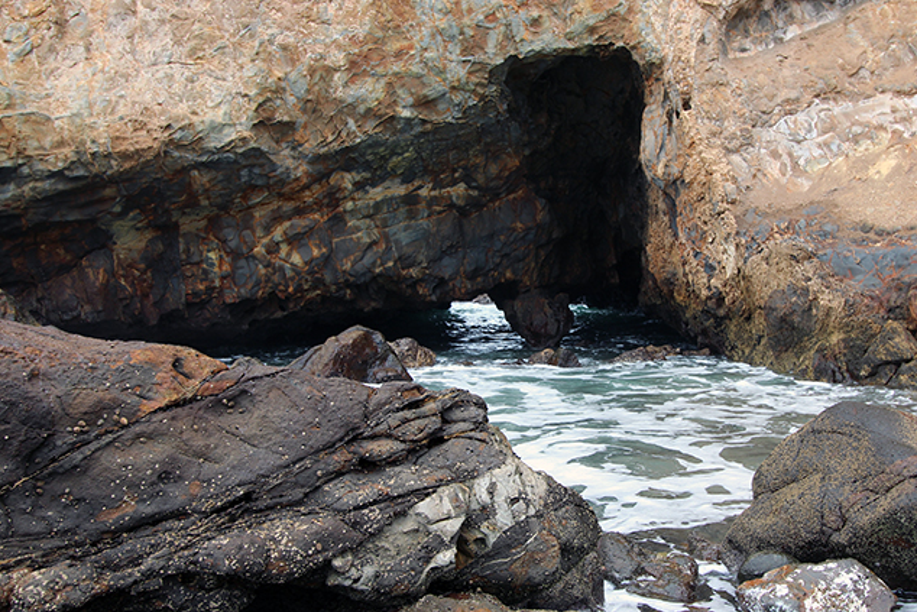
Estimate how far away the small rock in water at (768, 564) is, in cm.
317.4
